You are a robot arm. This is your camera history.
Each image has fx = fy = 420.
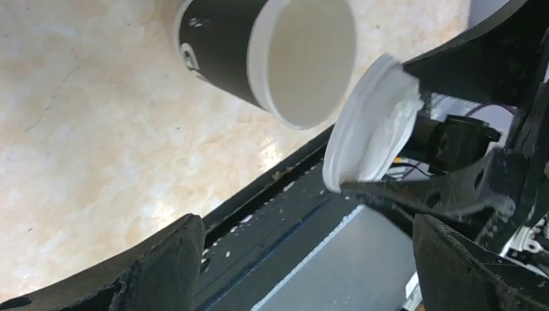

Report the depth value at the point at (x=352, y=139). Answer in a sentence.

The camera sees the point at (x=352, y=139) at a depth of 22.3 cm.

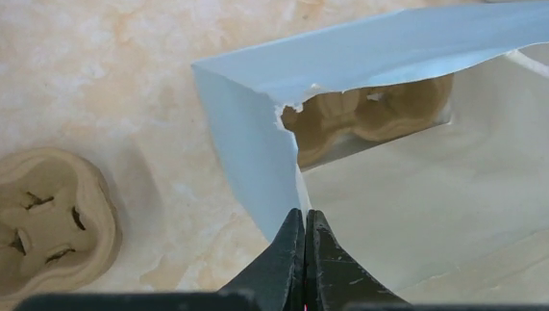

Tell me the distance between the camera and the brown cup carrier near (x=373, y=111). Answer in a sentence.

The camera sees the brown cup carrier near (x=373, y=111) at a depth of 38.9 cm.

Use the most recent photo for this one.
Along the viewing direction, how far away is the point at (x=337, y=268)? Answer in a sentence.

The distance from the camera to the point at (x=337, y=268) is 9.2 cm.

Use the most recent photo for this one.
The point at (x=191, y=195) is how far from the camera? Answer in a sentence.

Measured from the camera, the point at (x=191, y=195) is 39.0 cm away.

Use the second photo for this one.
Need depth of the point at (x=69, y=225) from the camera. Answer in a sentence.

Along the camera's viewing axis, the point at (x=69, y=225) is 34.3 cm out.

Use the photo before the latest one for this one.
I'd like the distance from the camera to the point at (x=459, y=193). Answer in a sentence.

The image puts the point at (x=459, y=193) at a depth of 15.9 cm.

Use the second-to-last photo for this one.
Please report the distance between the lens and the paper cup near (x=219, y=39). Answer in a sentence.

The paper cup near (x=219, y=39) appears at a camera distance of 25.8 cm.

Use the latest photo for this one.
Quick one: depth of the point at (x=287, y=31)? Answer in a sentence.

As far as I can tell, the point at (x=287, y=31) is 44.1 cm from the camera.

